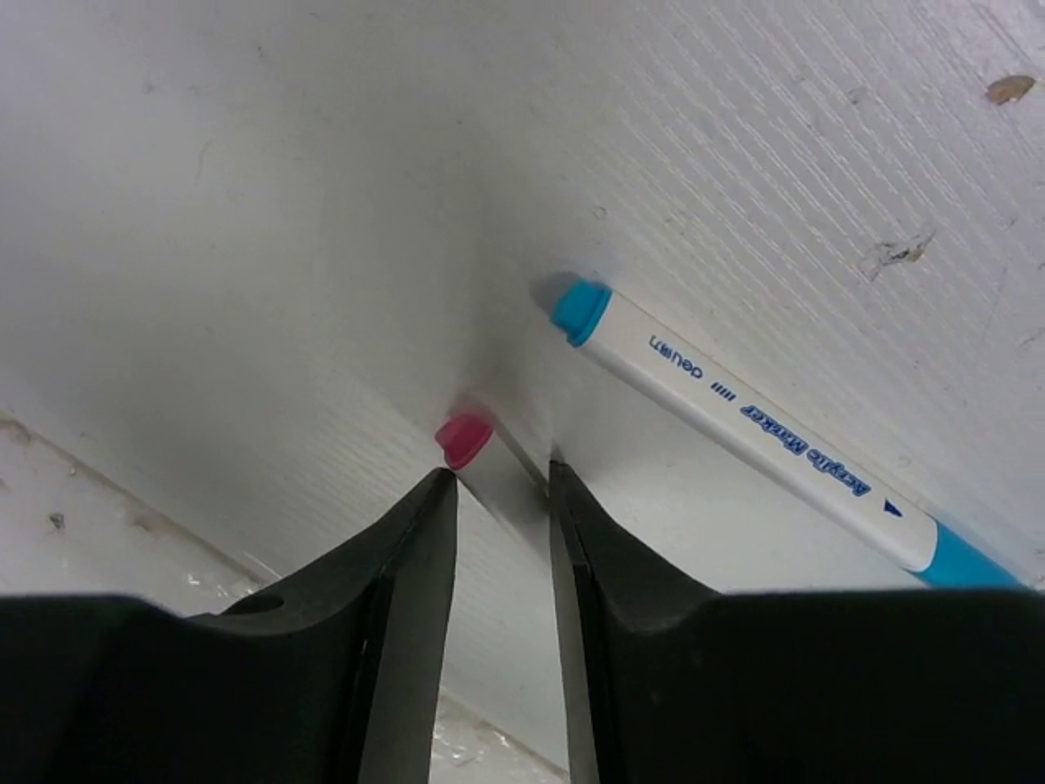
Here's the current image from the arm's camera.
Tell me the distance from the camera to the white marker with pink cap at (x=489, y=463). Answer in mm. Depth: 150 mm.
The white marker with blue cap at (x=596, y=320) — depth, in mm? 117 mm.
